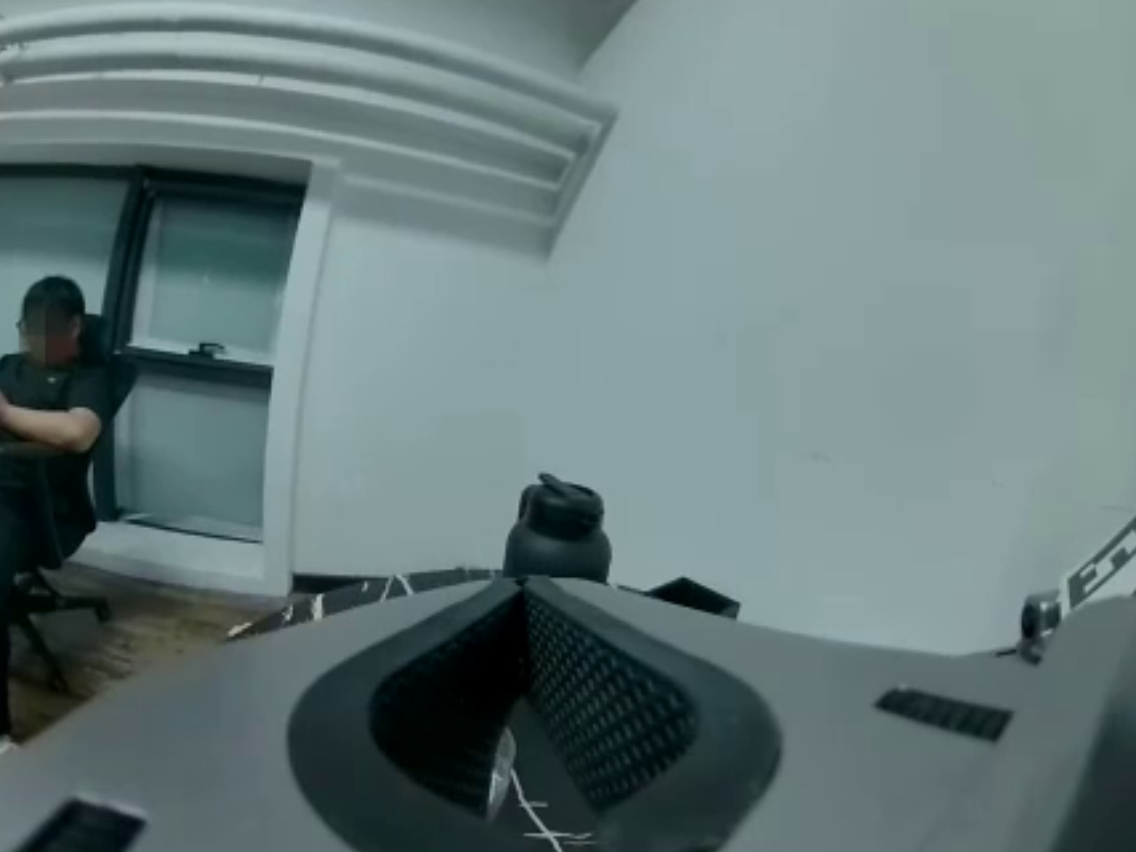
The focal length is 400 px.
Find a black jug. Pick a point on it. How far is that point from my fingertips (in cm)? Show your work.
Where the fingertips would meet: at (552, 564), depth ≈ 11.0 cm
Black jug: at (557, 536), depth ≈ 45.6 cm
Ahead = object depth − fingertip depth = 45.6 − 11.0 = 34.6 cm
Right of the fingertips ≈ 3.0 cm
Down from the fingertips ≈ 13.3 cm
Total distance = √(ahead² + right² + down²) = √(34.6² + 3.0² + 13.3²) = 37.2 cm
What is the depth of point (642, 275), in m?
1.01
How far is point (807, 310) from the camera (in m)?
0.57
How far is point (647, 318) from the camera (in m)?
0.97
